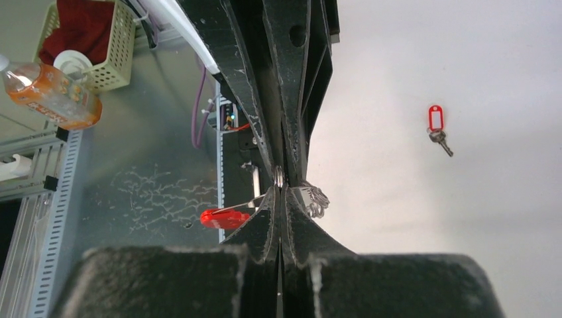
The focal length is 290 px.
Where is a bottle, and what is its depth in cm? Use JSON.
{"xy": [42, 89], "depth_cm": 53.6}
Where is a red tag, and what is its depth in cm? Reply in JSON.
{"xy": [436, 110], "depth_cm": 50.5}
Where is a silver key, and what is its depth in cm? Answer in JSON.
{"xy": [438, 135], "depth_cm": 49.4}
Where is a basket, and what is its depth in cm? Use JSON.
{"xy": [108, 75], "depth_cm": 64.2}
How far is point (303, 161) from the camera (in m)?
0.16
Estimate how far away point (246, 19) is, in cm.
12.6
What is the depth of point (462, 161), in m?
0.47
